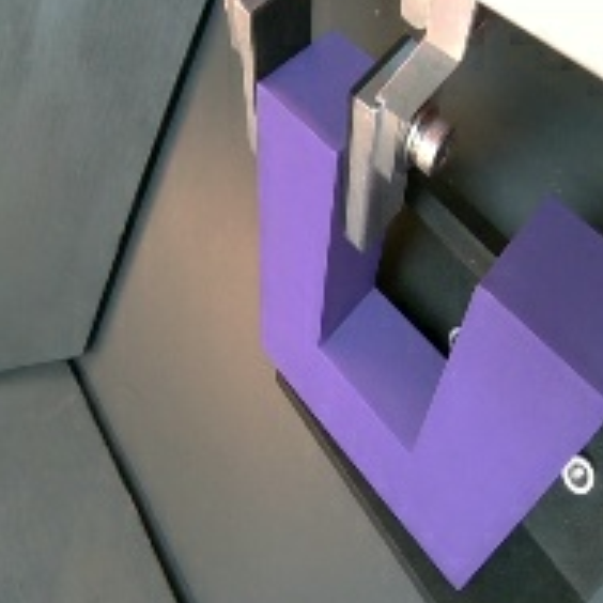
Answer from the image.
Operator: Checking: how far is point (293, 91) from my camera right now?
Robot: 13.2 cm
Operator: Checking: how far is point (197, 550) from my camera right now?
Robot: 29.4 cm
Operator: Checking: how far is point (36, 245) from my camera right now?
Robot: 31.7 cm
Operator: Checking: how far is point (219, 450) from my camera right now?
Robot: 28.1 cm
Operator: Checking: how far is point (453, 81) from my camera right now?
Robot: 19.9 cm
Operator: Checking: how far is point (466, 383) from my camera right now?
Robot: 12.1 cm
